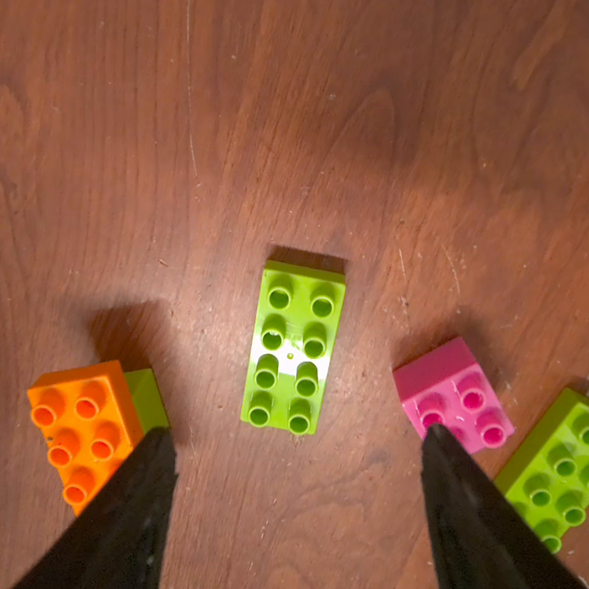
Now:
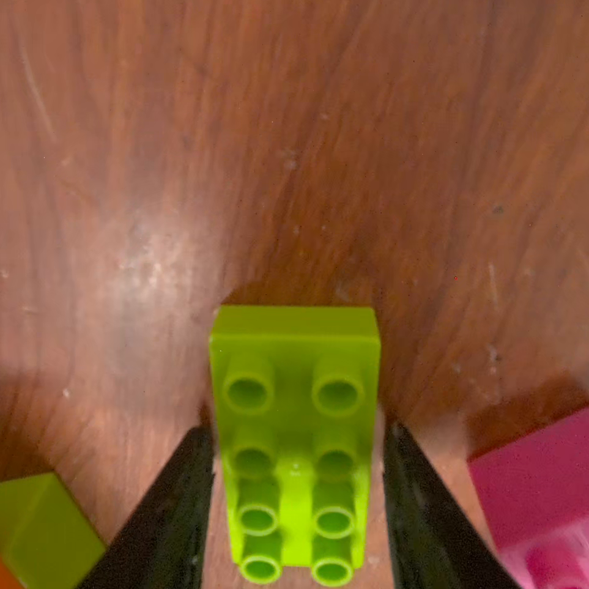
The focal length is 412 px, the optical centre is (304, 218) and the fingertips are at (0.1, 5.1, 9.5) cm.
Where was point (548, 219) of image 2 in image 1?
[426, 229]
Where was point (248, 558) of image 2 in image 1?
[254, 407]
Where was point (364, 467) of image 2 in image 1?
[327, 355]
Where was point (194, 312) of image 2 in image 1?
[249, 267]
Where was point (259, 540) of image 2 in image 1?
[262, 395]
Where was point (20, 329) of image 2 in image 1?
[154, 273]
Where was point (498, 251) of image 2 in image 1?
[403, 243]
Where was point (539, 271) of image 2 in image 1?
[424, 256]
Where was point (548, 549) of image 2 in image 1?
[428, 398]
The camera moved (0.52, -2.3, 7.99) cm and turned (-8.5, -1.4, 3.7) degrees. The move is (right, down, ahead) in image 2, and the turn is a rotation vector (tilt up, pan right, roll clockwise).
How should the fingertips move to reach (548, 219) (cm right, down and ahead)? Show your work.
Match in image 1: (426, 229)
Lens distortion: small
With the camera's turn undone = (426, 229) rotated by (8.5, 1.4, -3.7) degrees = (437, 159)
Parallax in x = 437 − 548 = -111 px
Pixels from centre = 437 − 304 = 133 px
Depth = (focal length × move right − pixels from centre × move ahead) ÷ parallax = (412 × 0.52 − 133 × 7.99) ÷ (-111) = (214.24 − 1062.67) ÷ (-111) = -848.43 ÷ (-111) = 7.6 cm
Right of the camera = (x − centre x) × depth ÷ focal length = (548 − 304) × 7.6 ÷ 412 = 4.5 cm
Down from the camera = (y − centre y) × depth ÷ focal length = (219 − 218) × 7.6 ÷ 412 = 0.0 cm
Offset = (right, down, depth) − fingertips = (4.5, 0.0, 7.6) − (0.1, 5.1, 9.5) = (4.4, -5.1, -1.9) cm
Between the fingers? no
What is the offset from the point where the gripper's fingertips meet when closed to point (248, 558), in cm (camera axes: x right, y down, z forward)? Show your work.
Match in image 1: (254, 407)
Lens distortion: small
With the camera's turn undone = (254, 407) rotated by (8.5, 1.4, -3.7) degrees = (276, 339)
Parallax in y = 339 − 558 = -219 px
Pixels from centre = 339 − 218 = 121 px
Depth = (focal length × move down − pixels from centre × move ahead) ÷ parallax = (412 × (-2.3) − 121 × 7.99) ÷ (-219) = (-947.6 − 966.79) ÷ (-219) = -1914.39 ÷ (-219) = 8.7 cm
Right of the camera ≈ -1.2 cm
Down from the camera ≈ 6.7 cm
Offset = (right, down, depth) − fingertips = (-1.2, 6.7, 8.7) − (0.1, 5.1, 9.5) = (-1.3, 1.6, -0.8) cm
Between the fingers? maybe
